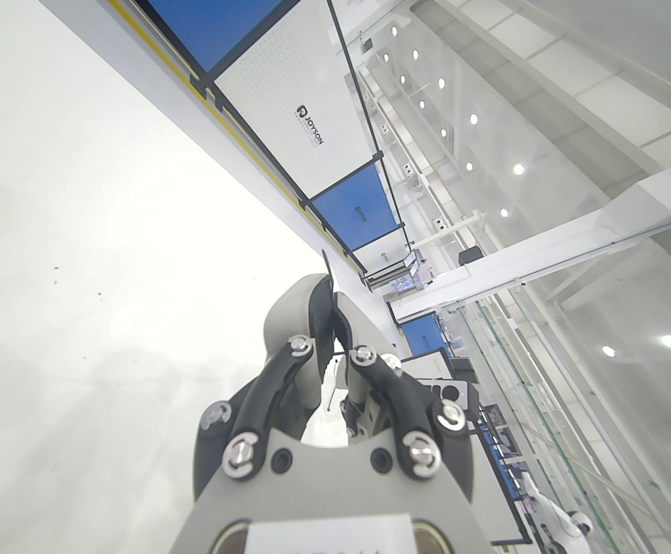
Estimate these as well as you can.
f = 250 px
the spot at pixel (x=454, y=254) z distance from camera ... 4.7 meters
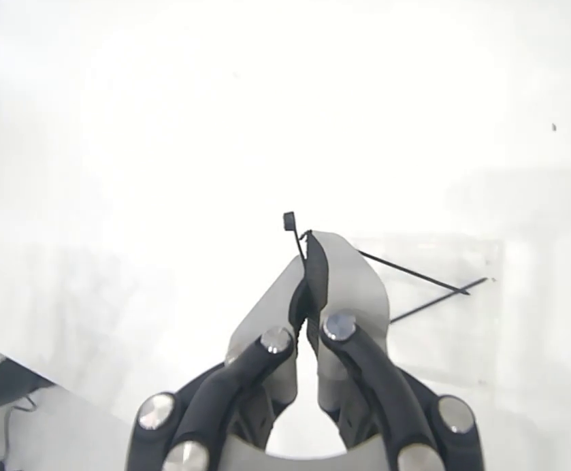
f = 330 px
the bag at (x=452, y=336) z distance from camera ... 0.2 meters
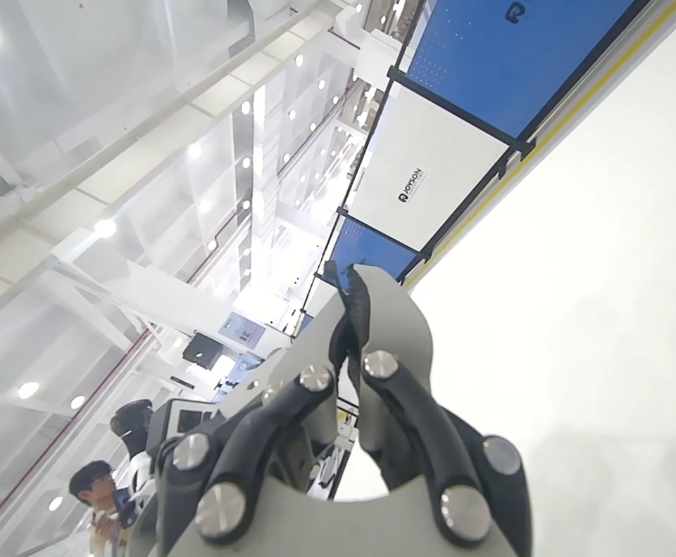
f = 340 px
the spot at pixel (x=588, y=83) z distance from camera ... 1.8 meters
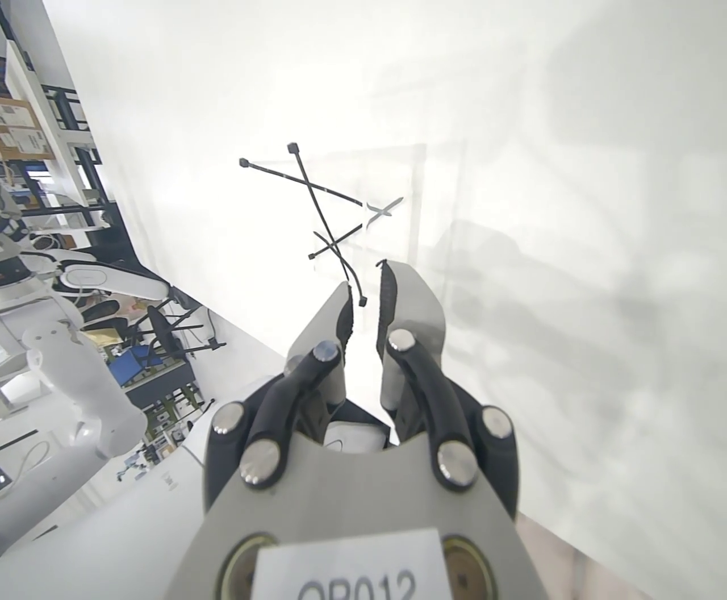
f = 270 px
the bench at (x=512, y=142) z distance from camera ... 0.1 meters
